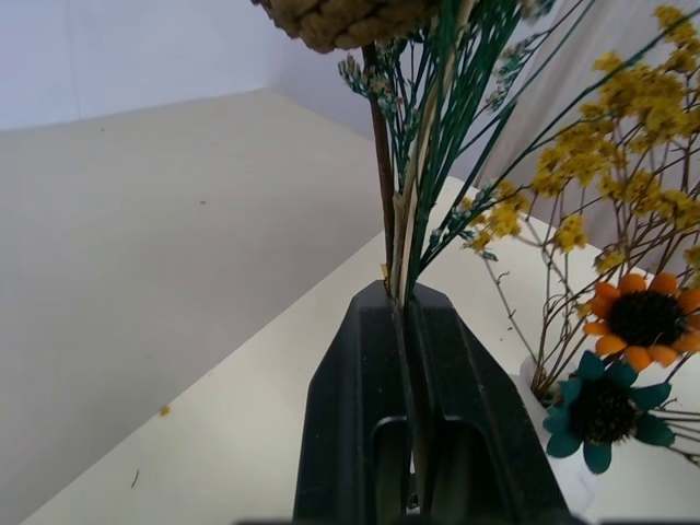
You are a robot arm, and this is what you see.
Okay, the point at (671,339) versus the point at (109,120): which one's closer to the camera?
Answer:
the point at (671,339)
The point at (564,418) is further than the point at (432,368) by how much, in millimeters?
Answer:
113 mm
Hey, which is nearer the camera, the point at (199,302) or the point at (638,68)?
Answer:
the point at (638,68)
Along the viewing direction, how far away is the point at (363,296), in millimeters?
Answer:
85 mm
